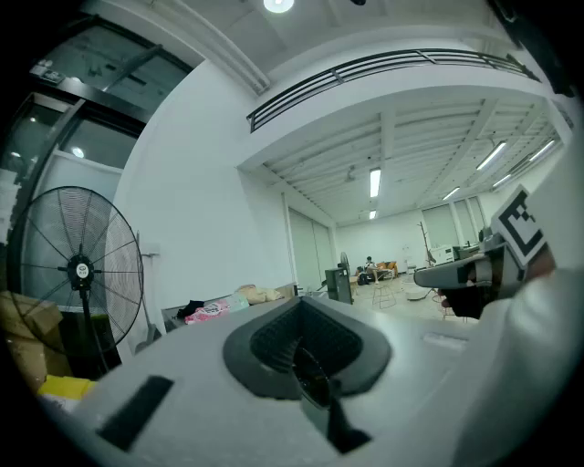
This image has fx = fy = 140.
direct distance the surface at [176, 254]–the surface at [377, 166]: 3.01 m
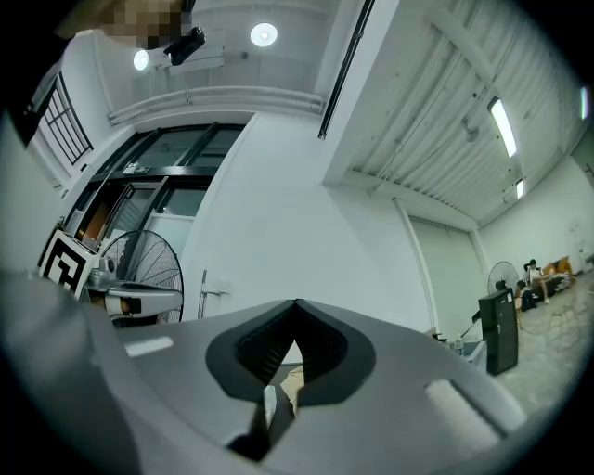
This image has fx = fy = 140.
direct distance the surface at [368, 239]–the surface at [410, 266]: 0.59 m
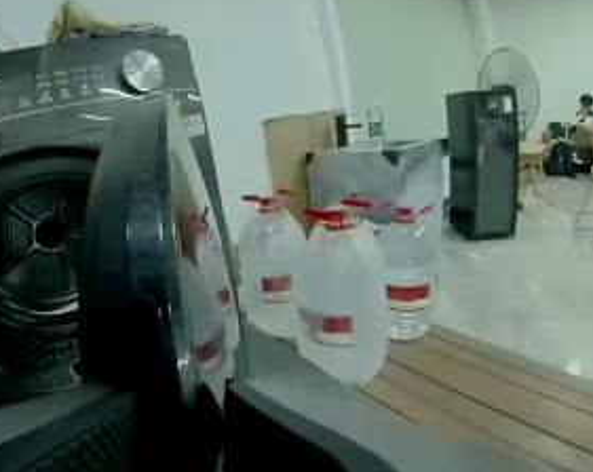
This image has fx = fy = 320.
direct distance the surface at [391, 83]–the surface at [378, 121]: 1.47 m
